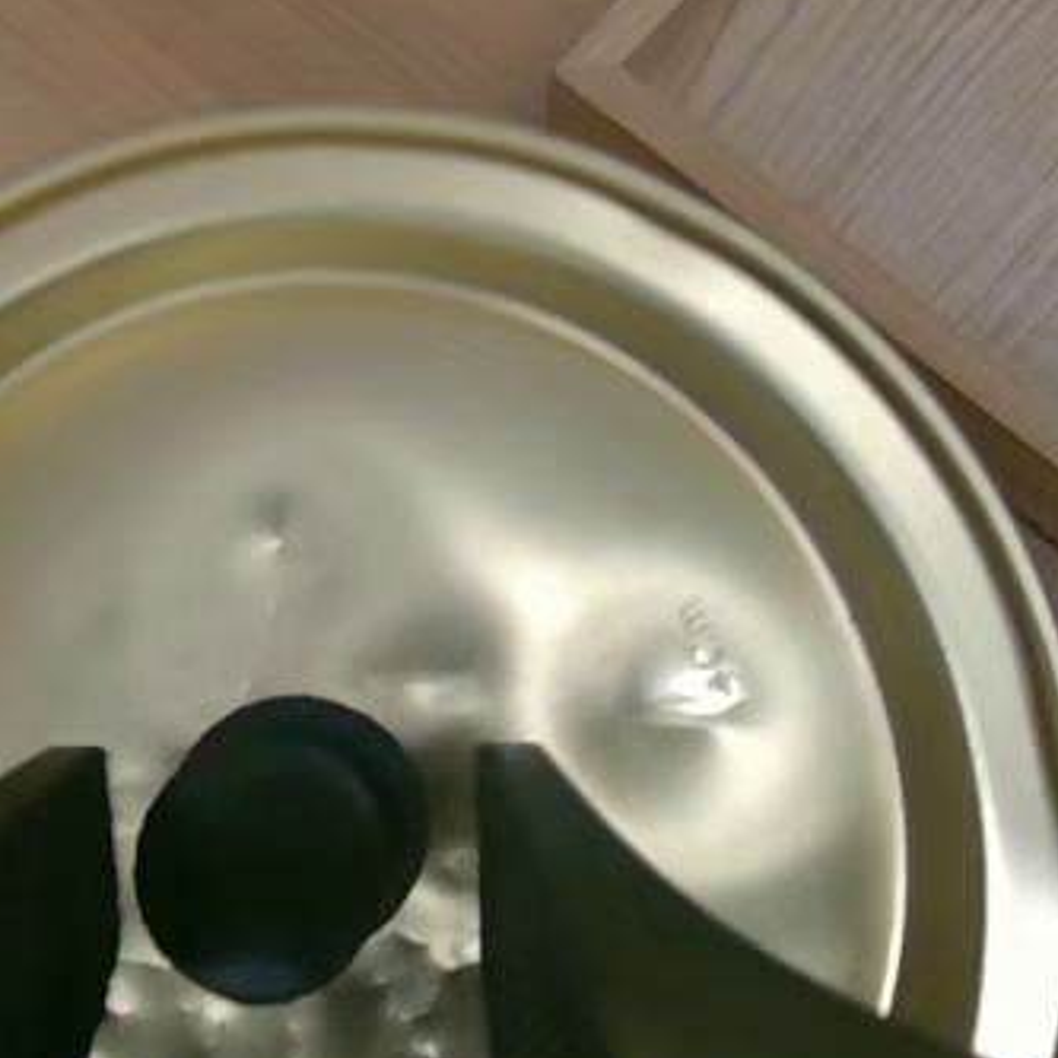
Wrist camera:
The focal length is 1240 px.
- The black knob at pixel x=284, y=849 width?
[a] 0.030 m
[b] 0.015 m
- [a] 0.030 m
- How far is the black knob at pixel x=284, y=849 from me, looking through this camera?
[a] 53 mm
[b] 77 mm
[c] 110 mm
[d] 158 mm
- [c] 110 mm
